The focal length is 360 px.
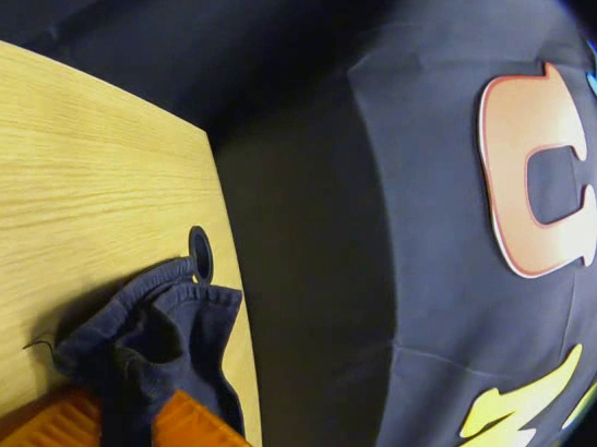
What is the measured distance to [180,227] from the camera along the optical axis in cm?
26.6

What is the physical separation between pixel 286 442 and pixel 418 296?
340mm

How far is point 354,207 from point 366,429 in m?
0.353

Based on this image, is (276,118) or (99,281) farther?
(276,118)

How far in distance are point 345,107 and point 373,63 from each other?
2.91 inches

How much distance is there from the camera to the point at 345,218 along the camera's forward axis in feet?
1.273

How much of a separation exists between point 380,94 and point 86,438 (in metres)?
0.400

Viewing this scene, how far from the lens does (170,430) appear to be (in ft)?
0.285

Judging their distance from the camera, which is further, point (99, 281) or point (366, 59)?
point (366, 59)

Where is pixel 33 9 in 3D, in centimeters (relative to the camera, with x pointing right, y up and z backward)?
(-30.6, 35.3, -29.0)

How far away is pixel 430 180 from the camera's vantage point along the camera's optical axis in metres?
0.366

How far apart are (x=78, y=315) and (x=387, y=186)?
0.326 metres

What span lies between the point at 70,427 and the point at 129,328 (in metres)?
0.065

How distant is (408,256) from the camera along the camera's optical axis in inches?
15.02

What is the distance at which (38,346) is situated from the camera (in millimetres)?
94

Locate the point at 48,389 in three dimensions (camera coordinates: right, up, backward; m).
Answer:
(-0.087, -0.075, -0.093)

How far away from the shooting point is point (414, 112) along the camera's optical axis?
1.168 ft

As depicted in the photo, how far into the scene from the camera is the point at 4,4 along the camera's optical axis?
25.9cm

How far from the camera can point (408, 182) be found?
36.8cm

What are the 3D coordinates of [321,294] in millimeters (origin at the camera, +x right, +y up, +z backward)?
(31, -93, -411)

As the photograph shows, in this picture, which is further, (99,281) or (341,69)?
(341,69)
